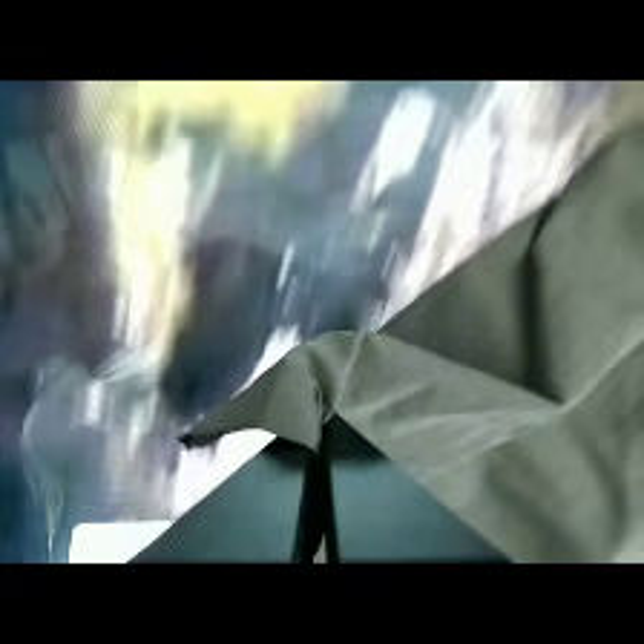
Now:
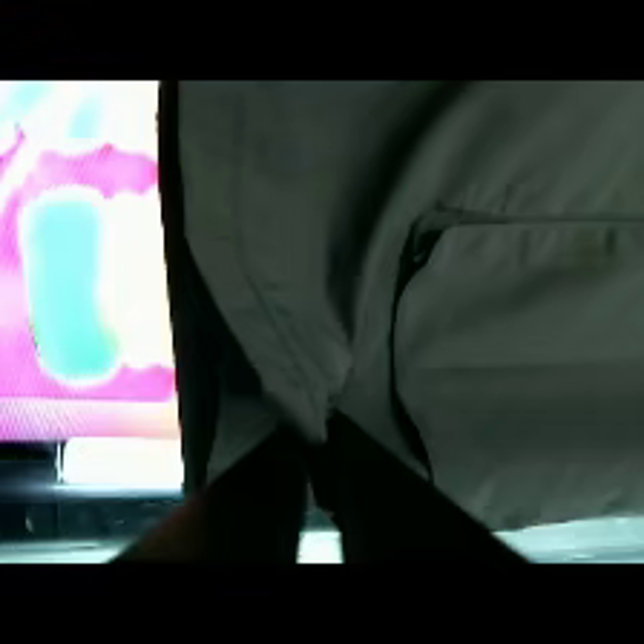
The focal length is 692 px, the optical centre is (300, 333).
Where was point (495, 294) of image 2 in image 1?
out of view
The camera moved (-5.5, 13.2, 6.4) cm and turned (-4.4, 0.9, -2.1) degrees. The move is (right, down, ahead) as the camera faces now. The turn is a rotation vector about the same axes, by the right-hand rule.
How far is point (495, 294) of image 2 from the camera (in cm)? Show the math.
Match in image 1: out of view, so can't triangulate
Estimated depth ≈ 19.8 cm
